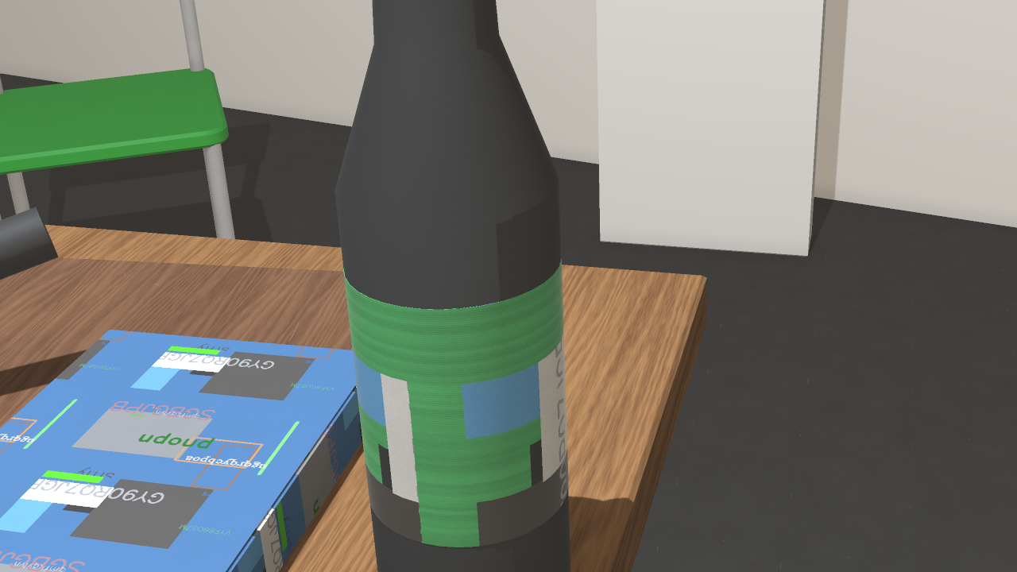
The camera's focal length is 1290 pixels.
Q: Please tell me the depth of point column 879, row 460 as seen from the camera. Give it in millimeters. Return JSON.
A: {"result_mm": 2036}
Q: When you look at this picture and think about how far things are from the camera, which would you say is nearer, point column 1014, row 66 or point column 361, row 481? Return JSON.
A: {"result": "point column 361, row 481"}
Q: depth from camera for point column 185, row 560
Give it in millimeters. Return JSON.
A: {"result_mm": 389}
